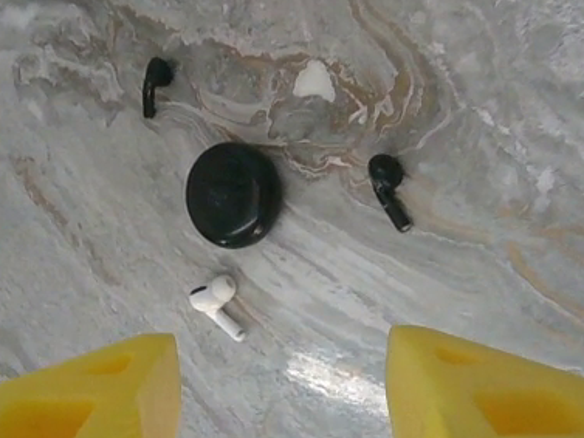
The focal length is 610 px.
To be in line with the round black disc-shaped case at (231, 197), the fingertips should slide 21mm left.
The forward distance from the fingertips along the gripper's axis to the white stemmed earbud at (216, 304) is 155mm.
Taken left-right from the claw, the black stemmed earbud at (154, 84) is located 64mm left.
The side-to-side move that centers the gripper on the white stemmed earbud at (216, 304) is 29mm left.
In this image, the depth of the round black disc-shaped case is roughly 273mm.
Along the tool axis, the black stemmed earbud at (154, 84) sits beyond the tool tip by 226mm.
